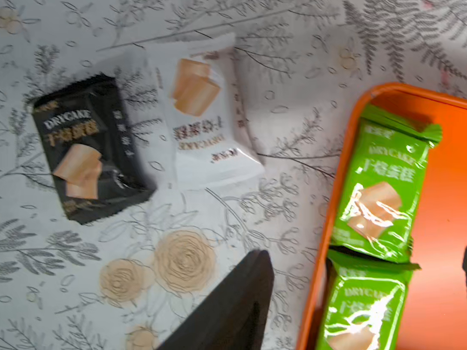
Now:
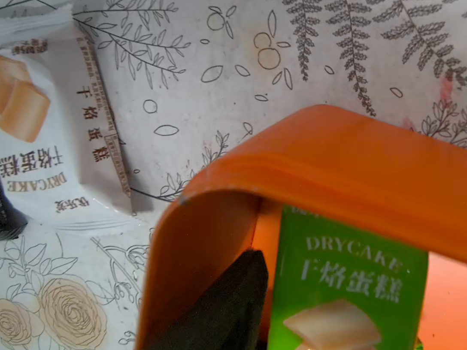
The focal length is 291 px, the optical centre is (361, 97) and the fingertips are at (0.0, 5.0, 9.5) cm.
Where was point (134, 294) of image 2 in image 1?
[242, 233]
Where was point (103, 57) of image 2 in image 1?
[240, 65]
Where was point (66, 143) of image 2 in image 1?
[226, 114]
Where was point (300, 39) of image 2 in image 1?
[366, 52]
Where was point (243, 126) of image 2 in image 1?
[330, 103]
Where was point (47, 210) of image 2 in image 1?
[203, 162]
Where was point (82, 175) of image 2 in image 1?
[234, 134]
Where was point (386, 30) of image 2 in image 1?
[412, 46]
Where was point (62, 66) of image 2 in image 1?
[227, 68]
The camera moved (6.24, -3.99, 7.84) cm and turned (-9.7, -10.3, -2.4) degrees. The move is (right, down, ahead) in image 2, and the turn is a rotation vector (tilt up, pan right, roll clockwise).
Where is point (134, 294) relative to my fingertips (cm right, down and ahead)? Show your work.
In image 1: (242, 233)
Lens distortion: small
Corrected for the turn = (242, 233) rotated by (9.7, 10.3, 2.4) degrees = (301, 168)
Parallax in x = 301 - 134 = 167 px
Pixels from centre = 301 - 361 = -60 px
Depth = (focal length · move right - pixels from centre · move ahead) / parallax = (291 · 6.24 - (-60) · 7.84) / 167 = (1815.84 - (-470.4)) / 167 = 2286.24 / 167 = 13.7 cm
Right of the camera ≈ -10.8 cm
Down from the camera ≈ 8.7 cm
Offset = (right, down, depth) - fingertips = (-10.8, 8.7, 13.7) - (0.0, 5.0, 9.5) = (-10.8, 3.7, 4.2) cm
Would the fingertips close on that exact spot? no
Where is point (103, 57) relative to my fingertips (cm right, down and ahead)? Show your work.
In image 1: (240, 65)
Lens distortion: small
Corrected for the turn = (240, 65) rotated by (9.7, 10.3, 2.4) degrees = (297, 13)
Parallax in x = 297 - 103 = 194 px
Pixels from centre = 297 - 361 = -64 px
Depth = (focal length · move right - pixels from centre · move ahead) / parallax = (291 · 6.24 - (-64) · 7.84) / 194 = (1815.84 - (-501.76)) / 194 = 2317.6 / 194 = 11.9 cm
Right of the camera = (x - centre x) · depth / focal length = (103 - 361) · 11.9 / 291 = -10.6 cm
Down from the camera = (y - centre y) · depth / focal length = (57 - 97) · 11.9 / 291 = -1.6 cm
Offset = (right, down, depth) - fingertips = (-10.6, -1.6, 11.9) - (0.0, 5.0, 9.5) = (-10.6, -6.6, 2.4) cm
Would the fingertips close on that exact spot? no
